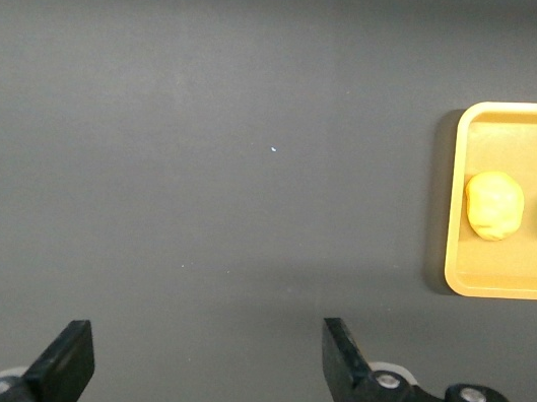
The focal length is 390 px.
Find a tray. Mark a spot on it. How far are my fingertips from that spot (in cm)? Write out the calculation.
Where the fingertips would meet: pixel (208, 344), depth ≈ 16.4 cm
Tray: pixel (505, 136), depth ≈ 53.8 cm
Ahead = object depth - fingertip depth = 53.8 - 16.4 = 37.4 cm
Right of the fingertips ≈ 38.5 cm
Down from the fingertips ≈ -14.5 cm
Distance = sqrt(ahead^2 + right^2 + down^2) = sqrt(37.4^2 + 38.5^2 + (-14.5)^2) = 55.6 cm
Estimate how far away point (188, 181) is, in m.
0.568
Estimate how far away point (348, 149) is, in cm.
55.3
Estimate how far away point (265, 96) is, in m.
0.552
